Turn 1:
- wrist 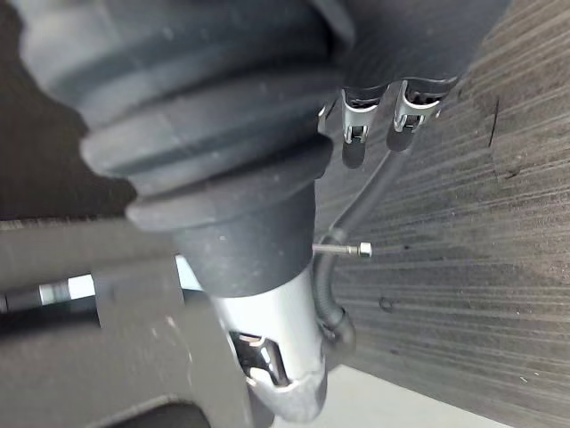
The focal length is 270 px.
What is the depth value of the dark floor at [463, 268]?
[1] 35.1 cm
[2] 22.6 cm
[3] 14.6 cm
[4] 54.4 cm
[4]
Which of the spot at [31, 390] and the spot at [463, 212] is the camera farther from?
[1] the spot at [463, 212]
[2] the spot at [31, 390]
[1]
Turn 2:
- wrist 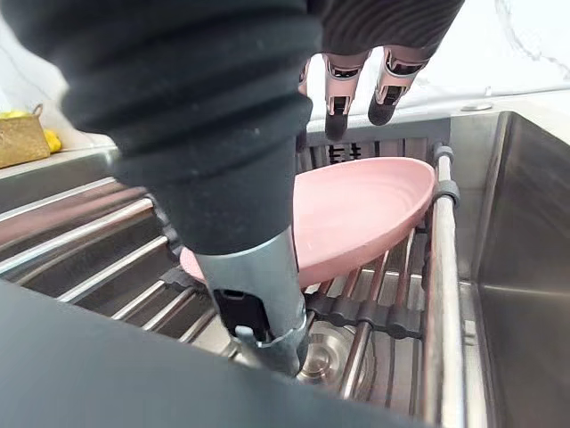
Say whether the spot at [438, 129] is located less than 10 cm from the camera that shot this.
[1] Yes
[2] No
[2]
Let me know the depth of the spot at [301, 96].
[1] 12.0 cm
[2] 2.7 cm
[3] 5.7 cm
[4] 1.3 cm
[3]
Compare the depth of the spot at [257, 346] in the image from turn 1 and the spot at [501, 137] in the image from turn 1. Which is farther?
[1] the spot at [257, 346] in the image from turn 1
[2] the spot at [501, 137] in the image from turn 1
[2]
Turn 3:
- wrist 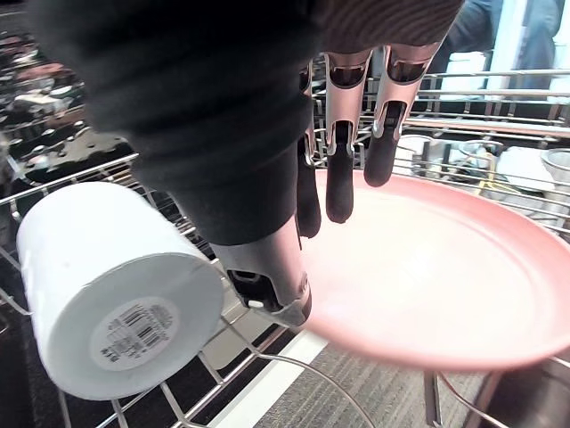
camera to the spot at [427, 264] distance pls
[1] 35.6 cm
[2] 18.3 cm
[2]
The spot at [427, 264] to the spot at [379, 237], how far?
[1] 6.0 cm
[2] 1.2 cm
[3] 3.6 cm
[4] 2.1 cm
[3]
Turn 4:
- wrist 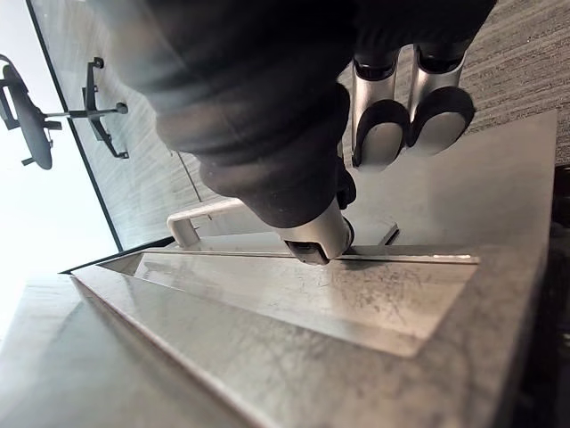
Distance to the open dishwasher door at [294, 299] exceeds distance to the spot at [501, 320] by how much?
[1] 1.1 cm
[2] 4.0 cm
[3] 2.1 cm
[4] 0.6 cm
[2]
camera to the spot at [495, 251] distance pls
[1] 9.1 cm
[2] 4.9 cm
[1]
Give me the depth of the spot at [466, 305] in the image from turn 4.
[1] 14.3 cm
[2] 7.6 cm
[2]
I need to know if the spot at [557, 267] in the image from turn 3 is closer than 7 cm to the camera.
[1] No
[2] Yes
[1]
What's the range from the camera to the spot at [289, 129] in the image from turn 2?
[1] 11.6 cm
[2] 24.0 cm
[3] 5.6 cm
[3]
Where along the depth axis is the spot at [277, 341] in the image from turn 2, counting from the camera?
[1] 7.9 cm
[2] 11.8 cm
[1]
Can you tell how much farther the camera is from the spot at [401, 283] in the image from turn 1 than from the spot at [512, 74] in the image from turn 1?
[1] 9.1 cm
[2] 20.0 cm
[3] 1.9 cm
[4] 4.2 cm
[2]
